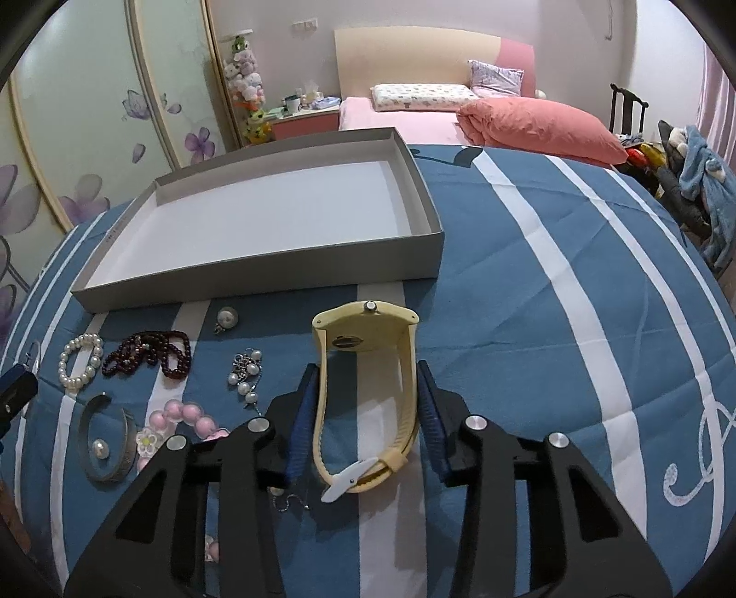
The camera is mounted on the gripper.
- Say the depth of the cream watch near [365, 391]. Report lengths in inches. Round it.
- 5 in
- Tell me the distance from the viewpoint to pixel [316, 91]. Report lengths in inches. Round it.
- 60 in
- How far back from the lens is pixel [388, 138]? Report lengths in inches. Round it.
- 11 in
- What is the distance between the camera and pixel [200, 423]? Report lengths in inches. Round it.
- 4 in
